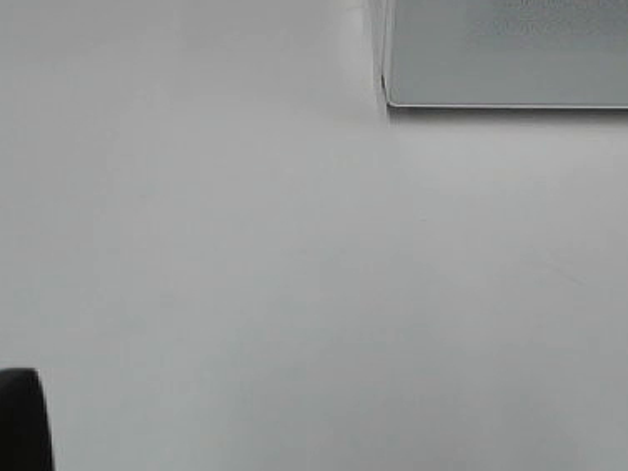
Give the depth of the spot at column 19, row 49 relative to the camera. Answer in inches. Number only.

23.0

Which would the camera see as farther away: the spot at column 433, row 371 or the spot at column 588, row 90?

spot at column 588, row 90

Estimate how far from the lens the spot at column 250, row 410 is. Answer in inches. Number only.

15.5

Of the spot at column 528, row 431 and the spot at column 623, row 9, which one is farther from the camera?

spot at column 623, row 9

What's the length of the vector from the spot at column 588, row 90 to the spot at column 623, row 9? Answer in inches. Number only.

2.3

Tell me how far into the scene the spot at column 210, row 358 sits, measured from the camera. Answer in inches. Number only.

16.2

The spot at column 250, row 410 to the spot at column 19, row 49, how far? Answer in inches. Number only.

13.1

